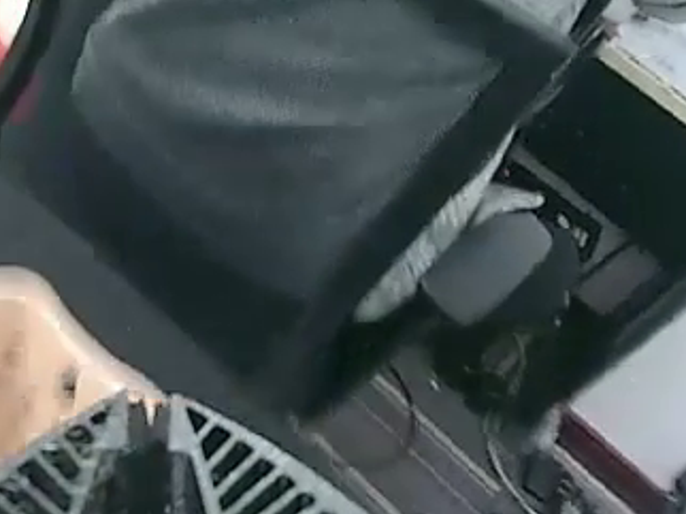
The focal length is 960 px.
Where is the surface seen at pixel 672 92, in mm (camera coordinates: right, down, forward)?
(404, -204, 1267)

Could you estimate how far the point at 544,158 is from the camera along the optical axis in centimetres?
149.1

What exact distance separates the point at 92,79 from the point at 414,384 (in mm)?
1043

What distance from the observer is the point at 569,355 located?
1646mm

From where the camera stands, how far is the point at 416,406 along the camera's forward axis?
1.66 m

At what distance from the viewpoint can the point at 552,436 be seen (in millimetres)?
1765

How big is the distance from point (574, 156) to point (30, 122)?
888 millimetres

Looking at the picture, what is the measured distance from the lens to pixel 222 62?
0.70 m

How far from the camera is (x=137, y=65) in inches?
29.21

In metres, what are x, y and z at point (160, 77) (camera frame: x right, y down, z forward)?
(-0.140, -0.139, 0.737)

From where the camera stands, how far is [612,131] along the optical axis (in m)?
1.43

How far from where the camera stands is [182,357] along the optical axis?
1.787 feet

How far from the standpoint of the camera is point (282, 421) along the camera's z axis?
556 mm

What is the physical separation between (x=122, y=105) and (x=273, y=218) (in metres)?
0.15

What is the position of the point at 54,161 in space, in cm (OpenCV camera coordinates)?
(-25.4, -8.5, 83.0)

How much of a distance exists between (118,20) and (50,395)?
1.514 feet
